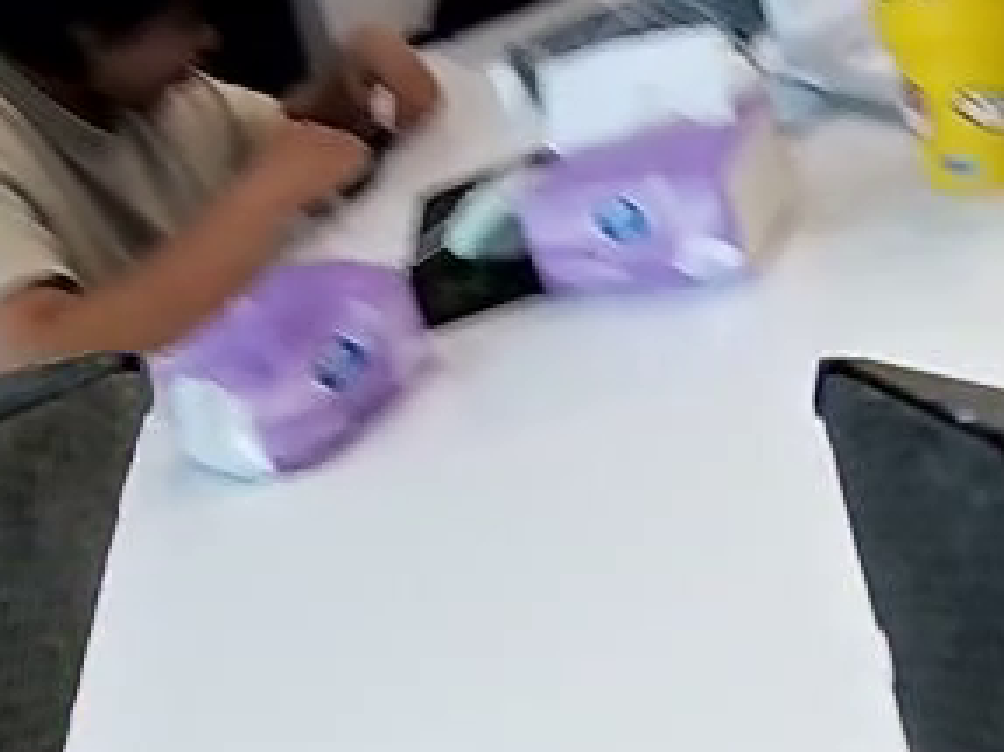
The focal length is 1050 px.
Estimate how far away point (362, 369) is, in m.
0.534
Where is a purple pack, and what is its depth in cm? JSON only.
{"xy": [288, 376], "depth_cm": 51.7}
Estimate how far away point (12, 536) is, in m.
0.074
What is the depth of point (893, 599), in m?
0.084
